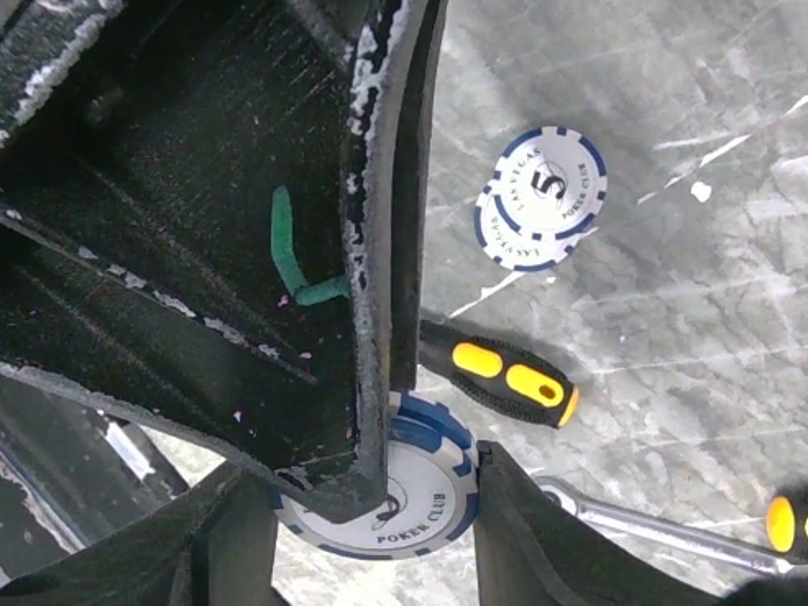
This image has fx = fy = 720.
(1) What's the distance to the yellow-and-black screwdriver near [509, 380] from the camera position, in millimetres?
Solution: The yellow-and-black screwdriver near [509, 380] sits about 264 millimetres away.
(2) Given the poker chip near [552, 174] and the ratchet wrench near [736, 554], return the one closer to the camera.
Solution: That would be the poker chip.
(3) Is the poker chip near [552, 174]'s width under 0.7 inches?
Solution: No.
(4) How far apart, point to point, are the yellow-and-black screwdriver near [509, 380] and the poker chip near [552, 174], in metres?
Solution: Around 0.075 metres, point to point.
